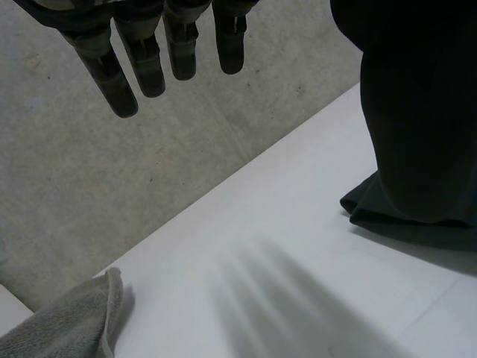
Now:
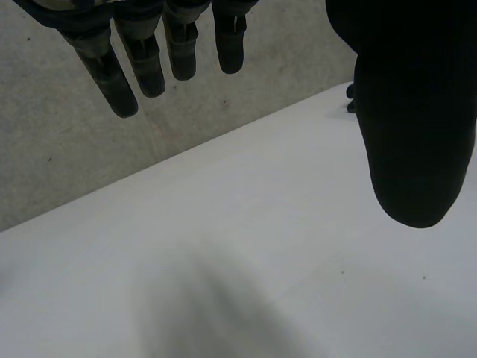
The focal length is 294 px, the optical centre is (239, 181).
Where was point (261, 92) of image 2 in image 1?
[336, 67]
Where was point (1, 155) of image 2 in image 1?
[113, 183]
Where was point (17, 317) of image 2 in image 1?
[167, 324]
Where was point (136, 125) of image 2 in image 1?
[220, 131]
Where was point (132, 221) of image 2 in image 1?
[244, 220]
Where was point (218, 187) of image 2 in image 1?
[325, 169]
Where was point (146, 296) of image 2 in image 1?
[293, 288]
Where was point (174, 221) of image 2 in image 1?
[291, 211]
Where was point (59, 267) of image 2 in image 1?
[189, 274]
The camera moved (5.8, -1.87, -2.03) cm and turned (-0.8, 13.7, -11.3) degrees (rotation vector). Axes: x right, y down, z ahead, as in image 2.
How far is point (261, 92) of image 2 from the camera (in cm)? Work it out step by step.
Match in image 1: (336, 67)
Lens distortion: small
With the camera's turn undone = (336, 67) rotated by (0.8, -13.7, 11.3) degrees = (283, 82)
Shift in x = 283 − 261 = 22 px
Pixels from centre = 283 − 239 = 44 px
Depth = (focal length × move right − pixels from centre × move ahead) / shift = (294 × 5.8 − 44 × (-2.03)) / 22 = (1705.2 − (-89.32)) / 22 = 1794.52 / 22 = 81.6 cm
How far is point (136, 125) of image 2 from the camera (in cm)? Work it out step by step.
Match in image 1: (220, 131)
Lens distortion: small
With the camera's turn undone = (220, 131) rotated by (0.8, -13.7, 11.3) degrees = (159, 115)
Shift in x = 159 − 136 = 23 px
Pixels from centre = 159 − 239 = -80 px
Depth = (focal length × move right − pixels from centre × move ahead) / shift = (294 × 5.8 − (-80) × (-2.03)) / 23 = (1705.2 − 162.4) / 23 = 1542.8 / 23 = 67.1 cm
